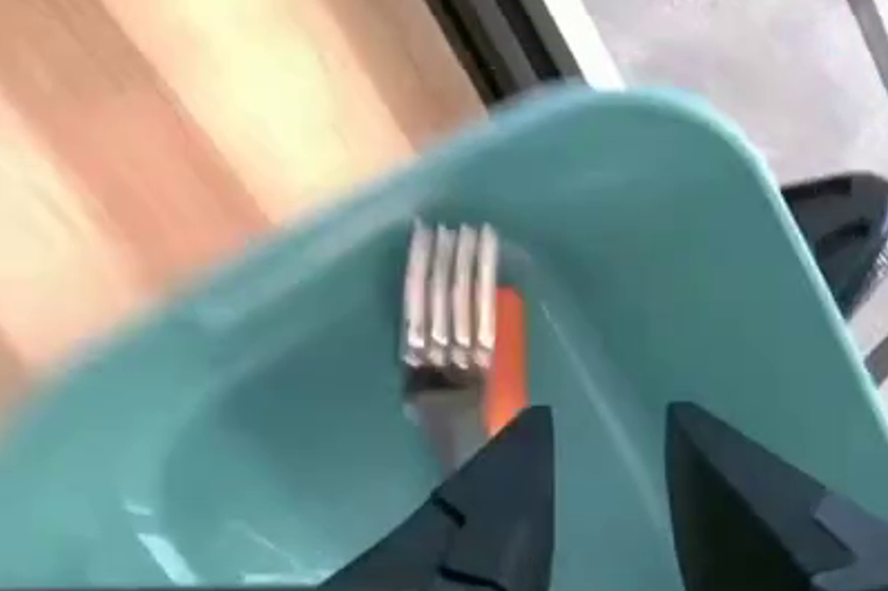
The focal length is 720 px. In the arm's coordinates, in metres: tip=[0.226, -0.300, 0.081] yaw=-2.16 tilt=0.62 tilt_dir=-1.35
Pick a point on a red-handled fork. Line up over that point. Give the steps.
Red-handled fork: pixel (469, 333)
Going straight down, the gripper lands at: (460, 407)
Gap right in the image ≈ -0.001 m
Gap up in the image ≈ 0.017 m
Image right, in the arm's axes = (cos(yaw), sin(yaw)) = (cos(-2.16), sin(-2.16)) = (-0.556, -0.831)
Image up, in the arm's axes = (-sin(yaw), cos(yaw)) = (0.831, -0.556)
Move = gap right × image right + gap up × image up = -0.001 × (-0.556, -0.831) + 0.017 × (0.831, -0.556) = (0.015, -0.009) m
Target = tip + move = (0.226, -0.300) + (0.015, -0.009) = (0.241, -0.309) m
Distance to move = √(0.015² + (-0.009)²) = 0.017 m
Lined up to begin with (within 0.02 m)? 0.017 < 0.02, so yes
